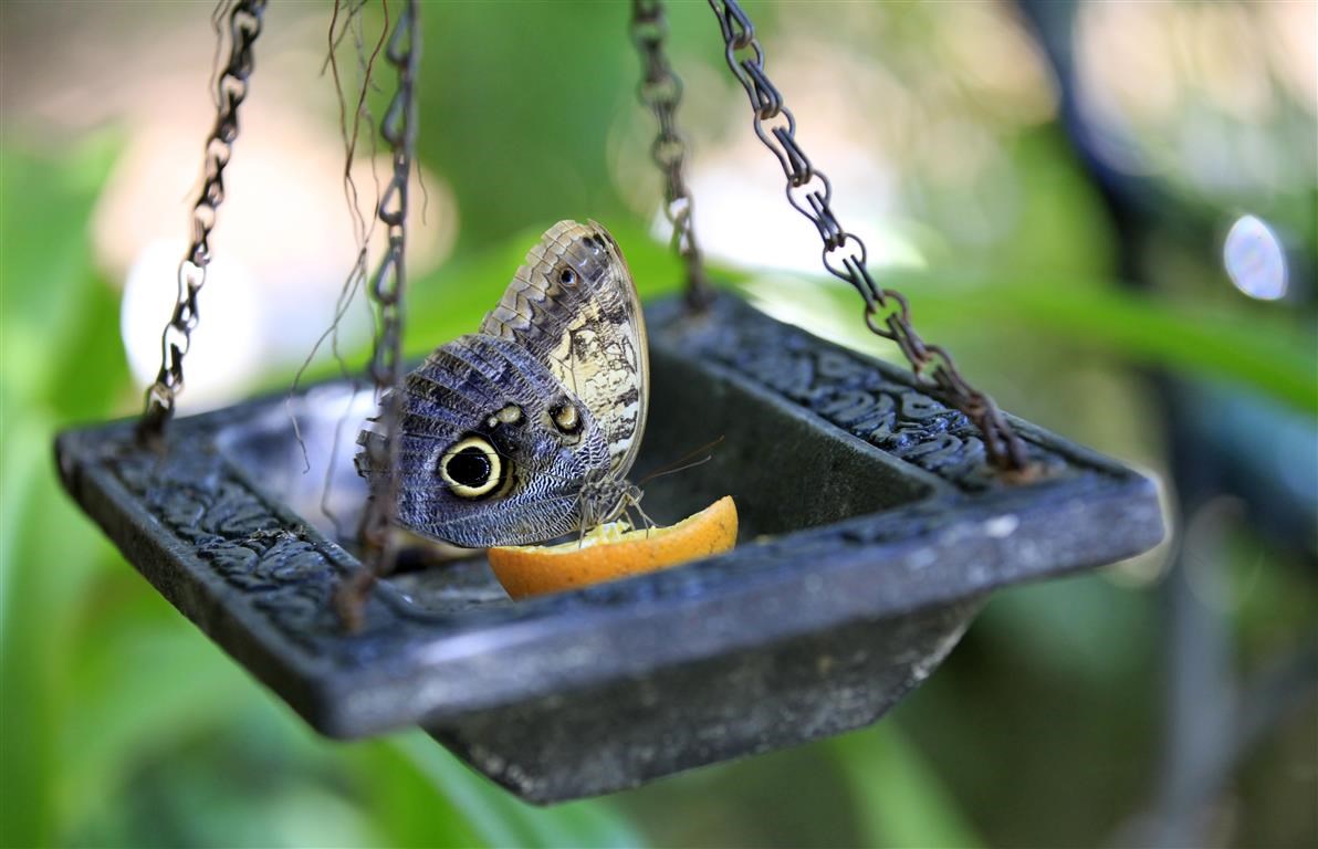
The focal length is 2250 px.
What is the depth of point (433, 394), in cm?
63.6
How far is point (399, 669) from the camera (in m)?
0.514
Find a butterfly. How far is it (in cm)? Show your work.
Position in the image: (527, 406)
Opposite edges: (435, 538), (625, 261)
Apparent size = √((625 − 435)² + (538 − 261)²) = 336 px
Physical size ≈ 9.7 cm
Depth = focal length × physical size ÷ apparent size = 2250 × 9.7 ÷ 336 = 65.0 cm
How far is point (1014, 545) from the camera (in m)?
0.560
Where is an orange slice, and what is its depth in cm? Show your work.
Position in the image: (613, 552)
Opposite edges: (494, 575), (734, 527)
Apparent size = √((734 − 494)² + (575 − 527)²) = 245 px
Physical size ≈ 6.6 cm
Depth = focal length × physical size ÷ apparent size = 2250 × 6.6 ÷ 245 = 60.6 cm
